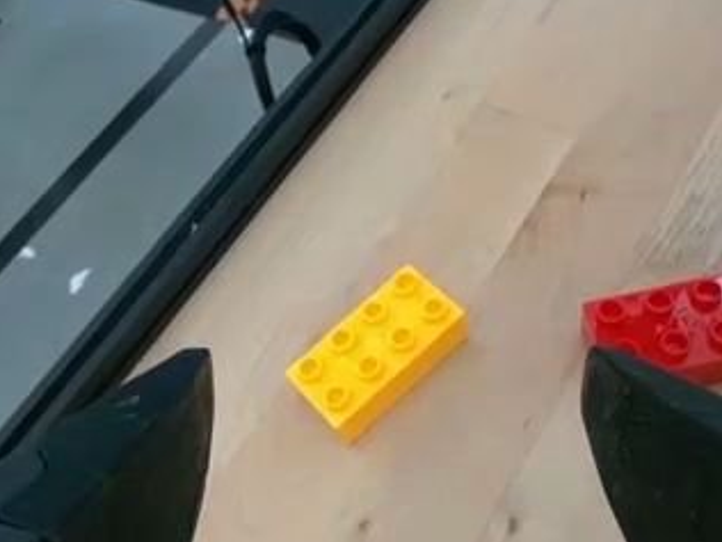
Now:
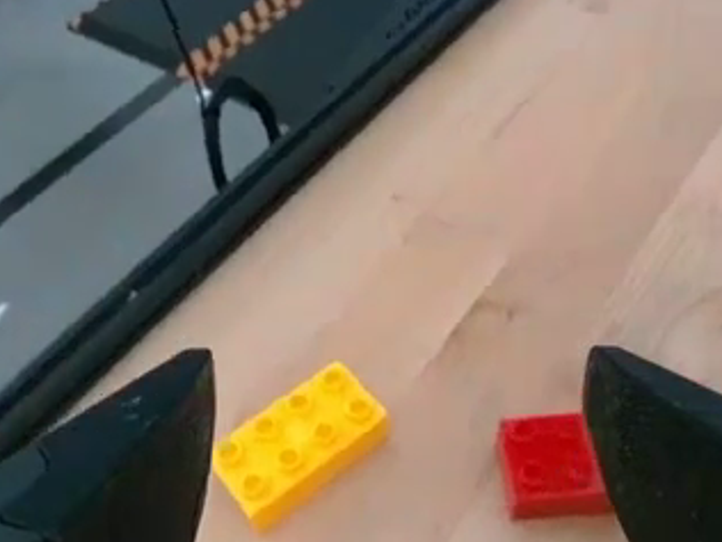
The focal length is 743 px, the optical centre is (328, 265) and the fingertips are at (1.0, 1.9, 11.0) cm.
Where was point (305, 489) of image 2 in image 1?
[389, 395]
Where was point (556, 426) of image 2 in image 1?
[645, 301]
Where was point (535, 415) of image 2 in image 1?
[622, 293]
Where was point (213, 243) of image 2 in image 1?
[267, 164]
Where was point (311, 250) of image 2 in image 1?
[368, 158]
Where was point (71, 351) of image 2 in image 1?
[142, 290]
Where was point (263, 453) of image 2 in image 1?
[343, 365]
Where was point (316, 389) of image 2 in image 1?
[389, 295]
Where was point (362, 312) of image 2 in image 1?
[426, 214]
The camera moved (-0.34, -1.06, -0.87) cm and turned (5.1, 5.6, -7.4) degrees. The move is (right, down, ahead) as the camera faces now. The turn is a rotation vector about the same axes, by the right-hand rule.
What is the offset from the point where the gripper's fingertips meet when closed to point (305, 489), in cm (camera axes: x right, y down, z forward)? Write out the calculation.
In image 1: (389, 395)
Lens distortion: small
With the camera's turn undone = (389, 395) rotated by (-5.1, -5.6, 7.4) degrees = (295, 466)
Parallax in y = 466 − 489 = -23 px
Pixels from centre = 466 − 265 = 201 px
Depth = (focal length × move down − pixels from centre × move ahead) ÷ parallax = (743 × (-1.06) − 201 × (-0.87)) ÷ (-23) = (-787.58 − (-174.87)) ÷ (-23) = -612.71 ÷ (-23) = 26.6 cm
Right of the camera = (x − centre x) × depth ÷ focal length = (305 − 328) × 26.6 ÷ 743 = -0.8 cm
Down from the camera = (y − centre y) × depth ÷ focal length = (489 − 265) × 26.6 ÷ 743 = 8.0 cm
From the fingertips = (right, down, depth) − fingertips = (-0.8, 8.0, 26.6) − (1.0, 1.9, 11.0) = (-1.8, 6.1, 15.6) cm
Between the fingers? no
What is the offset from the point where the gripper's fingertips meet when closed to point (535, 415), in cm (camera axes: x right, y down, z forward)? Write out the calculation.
In image 1: (622, 293)
Lens distortion: small
With the camera's turn undone = (622, 293) rotated by (-5.1, -5.6, 7.4) degrees = (533, 390)
Parallax in y = 390 − 415 = -25 px
Pixels from centre = 390 − 265 = 125 px
Depth = (focal length × move down − pixels from centre × move ahead) ÷ parallax = (743 × (-1.06) − 125 × (-0.87)) ÷ (-25) = (-787.58 − (-108.75)) ÷ (-25) = -678.83 ÷ (-25) = 27.2 cm
Right of the camera = (x − centre x) × depth ÷ focal length = (535 − 328) × 27.2 ÷ 743 = 7.6 cm
Down from the camera = (y − centre y) × depth ÷ focal length = (415 − 265) × 27.2 ÷ 743 = 5.5 cm
From the fingertips = (right, down, depth) − fingertips = (7.6, 5.5, 27.2) − (1.0, 1.9, 11.0) = (6.6, 3.6, 16.2) cm
Between the fingers? no
